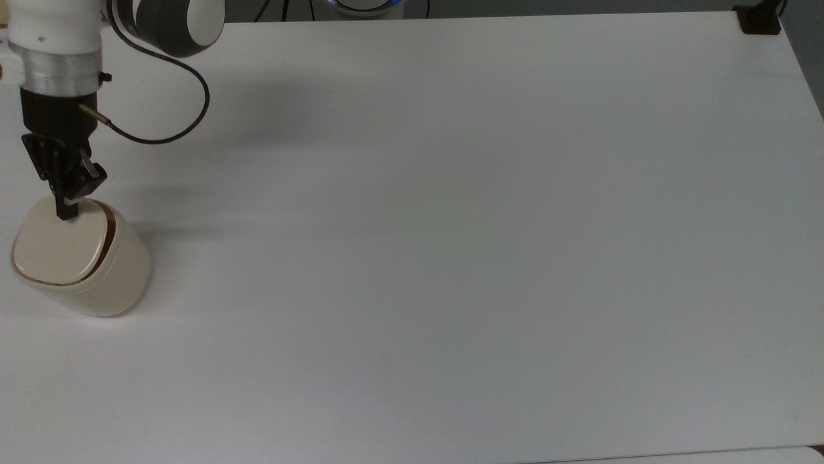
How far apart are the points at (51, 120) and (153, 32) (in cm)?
14.7
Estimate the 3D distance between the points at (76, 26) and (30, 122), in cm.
12.7
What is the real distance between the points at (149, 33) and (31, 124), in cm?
16.5
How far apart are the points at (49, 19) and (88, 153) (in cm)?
15.9
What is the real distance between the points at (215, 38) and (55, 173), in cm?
25.3
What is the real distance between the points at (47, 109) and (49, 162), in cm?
8.9
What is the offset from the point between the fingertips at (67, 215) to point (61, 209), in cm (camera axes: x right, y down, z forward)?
0.4, -0.7, -1.9
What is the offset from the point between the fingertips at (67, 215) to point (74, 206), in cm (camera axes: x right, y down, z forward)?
1.8, -1.1, -1.6
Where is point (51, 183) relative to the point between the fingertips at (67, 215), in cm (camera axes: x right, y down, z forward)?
0.0, -3.8, -3.2
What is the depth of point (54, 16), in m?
0.563
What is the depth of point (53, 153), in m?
0.661
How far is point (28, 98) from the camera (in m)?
0.613
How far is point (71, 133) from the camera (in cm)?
64.1
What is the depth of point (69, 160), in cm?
66.4
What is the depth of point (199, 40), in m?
0.629
